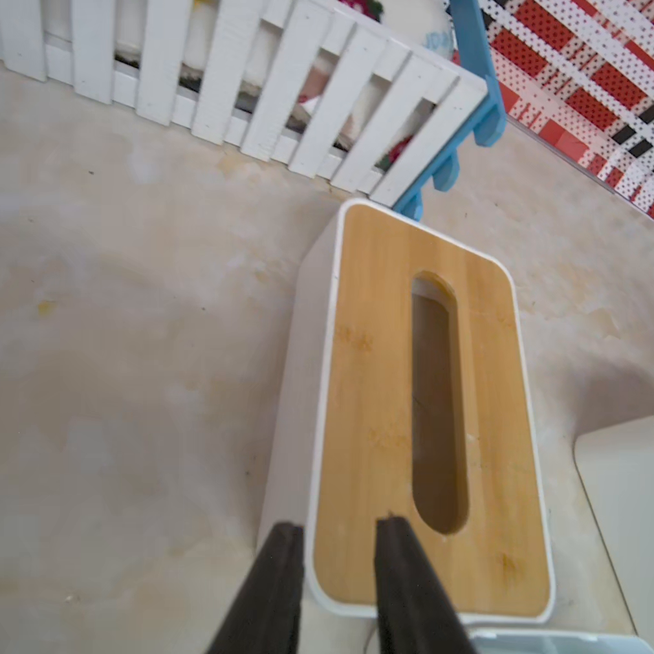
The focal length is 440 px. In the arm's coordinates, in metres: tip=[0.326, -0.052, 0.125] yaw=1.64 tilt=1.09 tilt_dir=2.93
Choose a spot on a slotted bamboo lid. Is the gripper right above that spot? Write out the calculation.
Slotted bamboo lid: at (373, 387)
Spot straight below the gripper: (208, 564)
Gap right in the image ~ 0.047 m
Gap up in the image ~ 0.062 m
Image right, in the arm's axes = (cos(yaw), sin(yaw)) = (cos(1.64), sin(1.64)) = (-0.069, 0.998)
Image up, in the arm's axes = (-sin(yaw), cos(yaw)) = (-0.998, -0.069)
Move = gap right * image right + gap up * image up = 0.047 * (-0.069, 0.998) + 0.062 * (-0.998, -0.069) = (-0.065, 0.043) m
Target = tip + move = (0.326, -0.052) + (-0.065, 0.043) = (0.261, -0.009) m
Distance to move = sqrt((-0.065)**2 + 0.043**2) = 0.078 m
Lined up (within 0.02 m)? 0.078 >= 0.02, so no
